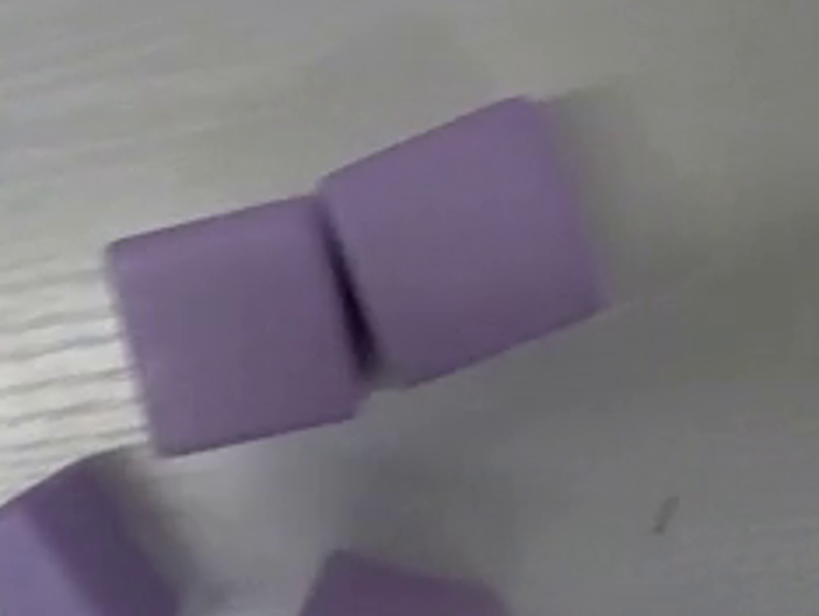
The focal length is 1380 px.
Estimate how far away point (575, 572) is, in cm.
21.6
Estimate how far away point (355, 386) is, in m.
0.184
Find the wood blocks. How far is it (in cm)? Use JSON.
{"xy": [236, 327], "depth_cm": 18.2}
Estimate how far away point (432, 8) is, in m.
0.201
